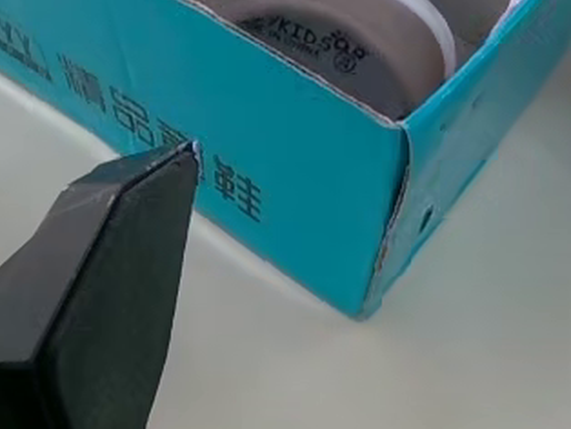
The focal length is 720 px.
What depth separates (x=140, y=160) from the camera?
0.092 metres

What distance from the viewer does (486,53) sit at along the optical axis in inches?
6.07

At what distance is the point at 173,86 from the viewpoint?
190 mm

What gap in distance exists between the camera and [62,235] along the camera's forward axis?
0.075 metres

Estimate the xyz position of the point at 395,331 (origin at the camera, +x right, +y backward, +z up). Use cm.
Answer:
(3.2, -21.2, -3.4)

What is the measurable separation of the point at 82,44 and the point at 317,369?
0.113 metres

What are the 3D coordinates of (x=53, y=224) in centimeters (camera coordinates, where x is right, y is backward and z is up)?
(-2.3, -7.7, -0.1)

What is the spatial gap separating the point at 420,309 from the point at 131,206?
149 mm

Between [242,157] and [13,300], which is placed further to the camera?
[242,157]

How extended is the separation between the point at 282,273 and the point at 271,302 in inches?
0.40

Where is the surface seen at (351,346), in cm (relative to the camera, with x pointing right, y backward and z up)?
(1.9, -20.9, -3.7)

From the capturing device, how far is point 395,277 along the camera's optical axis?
0.215m

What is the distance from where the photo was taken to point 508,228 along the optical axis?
23.2cm

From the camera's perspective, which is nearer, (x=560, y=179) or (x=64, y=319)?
(x=64, y=319)

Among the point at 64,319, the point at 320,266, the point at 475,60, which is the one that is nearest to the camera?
the point at 64,319

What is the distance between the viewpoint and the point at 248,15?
201 mm

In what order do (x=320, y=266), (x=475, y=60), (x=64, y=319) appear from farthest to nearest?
(x=320, y=266), (x=475, y=60), (x=64, y=319)

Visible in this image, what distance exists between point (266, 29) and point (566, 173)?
0.390 feet

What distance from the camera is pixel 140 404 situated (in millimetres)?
84

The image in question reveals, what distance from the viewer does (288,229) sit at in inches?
7.91

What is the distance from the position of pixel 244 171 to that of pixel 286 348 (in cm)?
5.2

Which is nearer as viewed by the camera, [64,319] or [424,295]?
[64,319]

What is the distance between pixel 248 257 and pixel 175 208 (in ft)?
0.417
